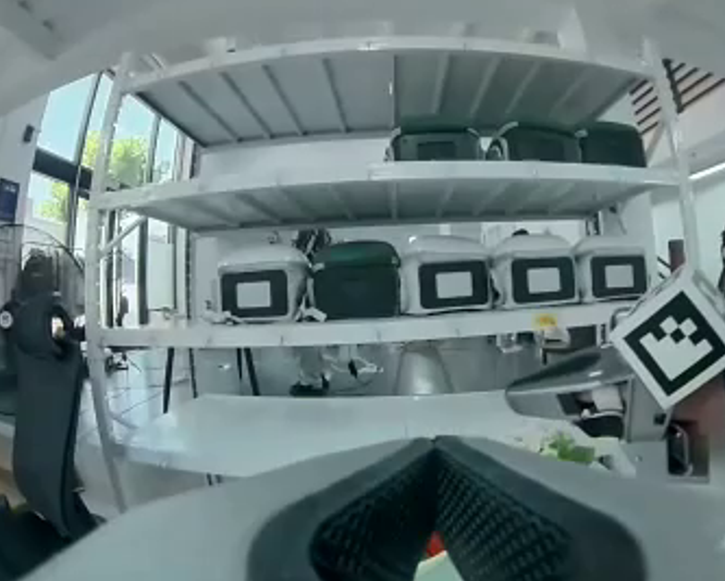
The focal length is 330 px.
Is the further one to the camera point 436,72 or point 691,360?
point 436,72

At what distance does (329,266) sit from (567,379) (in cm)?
86.1

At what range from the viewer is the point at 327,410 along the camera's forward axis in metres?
1.31

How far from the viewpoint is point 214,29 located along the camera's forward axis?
59.32 inches

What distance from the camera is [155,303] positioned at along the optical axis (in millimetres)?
5049

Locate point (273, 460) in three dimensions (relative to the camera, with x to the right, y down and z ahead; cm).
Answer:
(-27.1, 48.9, 90.5)

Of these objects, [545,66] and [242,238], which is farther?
[242,238]

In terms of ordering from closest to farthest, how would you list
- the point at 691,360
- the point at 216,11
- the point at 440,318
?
the point at 691,360 < the point at 440,318 < the point at 216,11

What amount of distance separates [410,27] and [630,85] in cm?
117.8

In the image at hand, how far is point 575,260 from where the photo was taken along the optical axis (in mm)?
955

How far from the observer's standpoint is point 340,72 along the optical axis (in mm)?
1000

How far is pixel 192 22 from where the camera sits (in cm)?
150.1

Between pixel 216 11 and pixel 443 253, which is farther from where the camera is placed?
pixel 216 11

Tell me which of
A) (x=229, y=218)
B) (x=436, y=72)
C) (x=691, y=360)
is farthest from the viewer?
(x=229, y=218)

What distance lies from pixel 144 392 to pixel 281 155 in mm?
3008

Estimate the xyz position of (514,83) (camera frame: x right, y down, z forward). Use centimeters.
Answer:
(53.9, -77.9, 99.8)

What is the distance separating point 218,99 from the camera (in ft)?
3.66

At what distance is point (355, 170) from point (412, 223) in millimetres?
621

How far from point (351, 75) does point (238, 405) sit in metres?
1.38

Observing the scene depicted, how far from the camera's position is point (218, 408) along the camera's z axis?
1.35 meters

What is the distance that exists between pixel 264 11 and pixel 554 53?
154.4cm

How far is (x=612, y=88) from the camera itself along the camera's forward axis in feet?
2.95

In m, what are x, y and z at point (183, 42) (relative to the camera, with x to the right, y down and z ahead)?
(-1.084, -1.382, 1.539)
